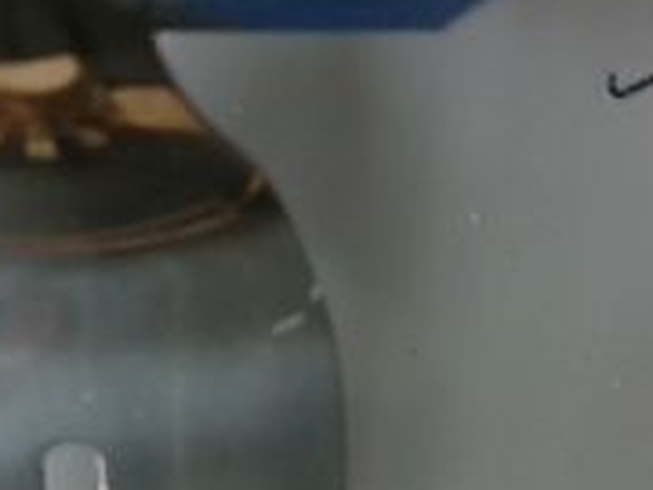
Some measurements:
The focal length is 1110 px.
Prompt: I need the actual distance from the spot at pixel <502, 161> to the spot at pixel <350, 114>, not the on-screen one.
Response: 0.023 m.

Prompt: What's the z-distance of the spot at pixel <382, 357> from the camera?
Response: 0.158 m.

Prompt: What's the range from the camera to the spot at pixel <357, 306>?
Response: 0.157 m.

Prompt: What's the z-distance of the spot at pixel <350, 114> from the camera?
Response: 0.153 m.

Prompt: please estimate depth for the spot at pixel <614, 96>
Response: 0.158 m.

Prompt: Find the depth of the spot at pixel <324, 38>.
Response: 0.151 m.

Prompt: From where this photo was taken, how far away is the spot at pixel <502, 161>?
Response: 0.157 m.

